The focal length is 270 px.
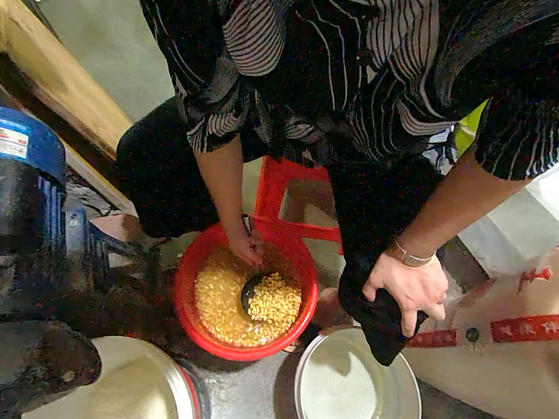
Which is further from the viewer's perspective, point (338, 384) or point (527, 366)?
point (338, 384)

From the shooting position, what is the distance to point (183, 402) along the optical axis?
448mm

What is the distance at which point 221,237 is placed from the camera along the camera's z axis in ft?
2.52

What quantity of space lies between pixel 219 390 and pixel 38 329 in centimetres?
57.1

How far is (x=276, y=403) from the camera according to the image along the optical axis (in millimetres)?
762

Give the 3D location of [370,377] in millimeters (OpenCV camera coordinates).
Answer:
(262, 484, 782)

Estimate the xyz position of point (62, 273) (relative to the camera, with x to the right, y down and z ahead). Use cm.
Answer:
(-33.6, 9.9, 41.9)

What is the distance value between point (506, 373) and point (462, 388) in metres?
0.11

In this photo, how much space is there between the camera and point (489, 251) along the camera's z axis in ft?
2.71

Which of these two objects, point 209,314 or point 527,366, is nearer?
point 527,366

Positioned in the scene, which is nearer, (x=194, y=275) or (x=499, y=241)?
(x=194, y=275)

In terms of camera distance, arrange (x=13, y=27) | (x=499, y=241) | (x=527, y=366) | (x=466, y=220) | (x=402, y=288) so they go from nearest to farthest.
(x=466, y=220)
(x=402, y=288)
(x=527, y=366)
(x=13, y=27)
(x=499, y=241)

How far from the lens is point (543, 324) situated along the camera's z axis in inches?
16.82

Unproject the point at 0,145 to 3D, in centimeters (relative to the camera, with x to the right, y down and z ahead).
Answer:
(-41.4, -9.5, 40.2)

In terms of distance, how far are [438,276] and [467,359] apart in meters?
0.31

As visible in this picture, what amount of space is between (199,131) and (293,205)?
1.240 ft

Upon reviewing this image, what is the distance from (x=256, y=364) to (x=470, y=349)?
21.46 inches

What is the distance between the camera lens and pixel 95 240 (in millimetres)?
555

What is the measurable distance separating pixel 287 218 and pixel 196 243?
0.869ft

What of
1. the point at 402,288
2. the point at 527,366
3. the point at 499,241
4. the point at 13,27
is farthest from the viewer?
the point at 499,241

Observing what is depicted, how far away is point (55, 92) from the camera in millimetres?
659

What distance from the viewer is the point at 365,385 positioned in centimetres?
77.3

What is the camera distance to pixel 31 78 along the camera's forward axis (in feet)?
1.96
